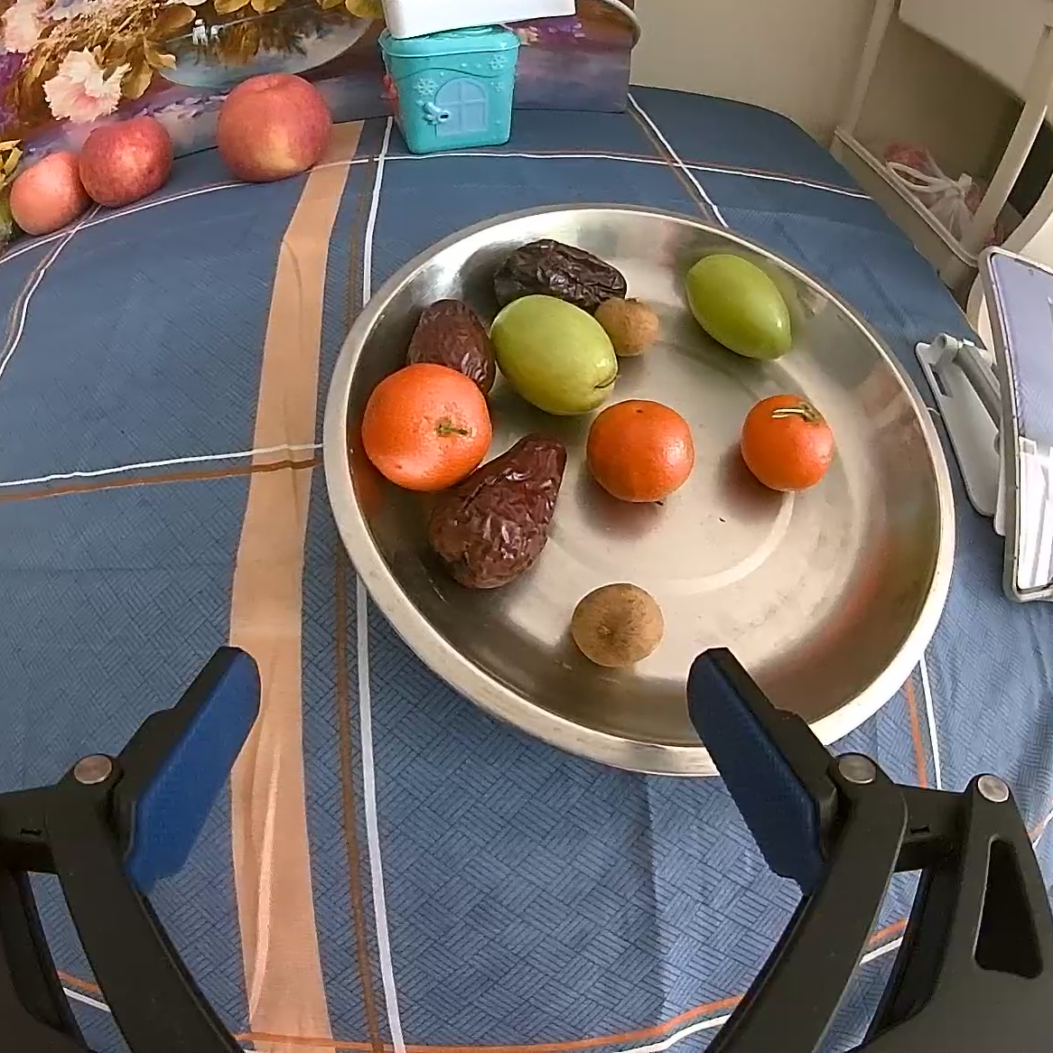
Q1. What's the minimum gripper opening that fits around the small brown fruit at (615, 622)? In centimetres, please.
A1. 2.5 cm or so.

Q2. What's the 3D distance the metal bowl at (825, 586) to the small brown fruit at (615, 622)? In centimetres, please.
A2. Estimated: 9.1 cm.

